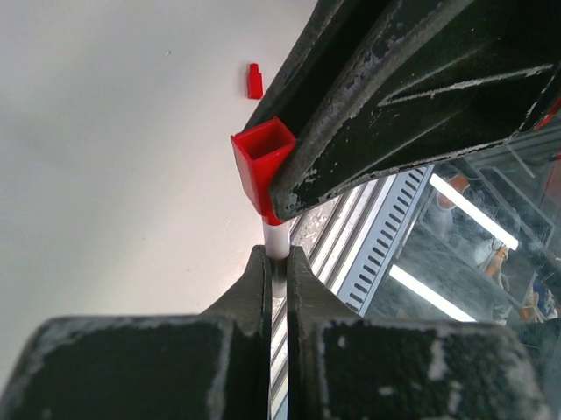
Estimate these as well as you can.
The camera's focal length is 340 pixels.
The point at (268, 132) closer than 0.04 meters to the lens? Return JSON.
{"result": false}
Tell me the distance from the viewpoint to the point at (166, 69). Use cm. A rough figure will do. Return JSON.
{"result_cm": 32}
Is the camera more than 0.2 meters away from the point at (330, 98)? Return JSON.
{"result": false}
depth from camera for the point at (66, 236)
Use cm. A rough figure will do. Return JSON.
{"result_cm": 28}
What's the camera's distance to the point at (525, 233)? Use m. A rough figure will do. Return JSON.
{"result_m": 0.46}
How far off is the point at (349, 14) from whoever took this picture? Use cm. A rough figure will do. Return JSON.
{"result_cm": 8}
